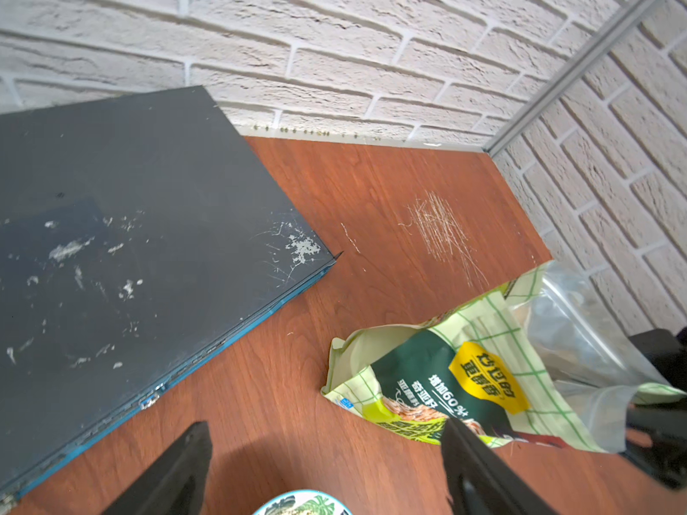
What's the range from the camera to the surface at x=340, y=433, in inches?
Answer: 11.9 in
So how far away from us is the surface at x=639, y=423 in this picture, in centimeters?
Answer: 20.4 cm
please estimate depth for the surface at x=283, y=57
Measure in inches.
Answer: 15.8 in
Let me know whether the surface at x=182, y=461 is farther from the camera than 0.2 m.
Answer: No
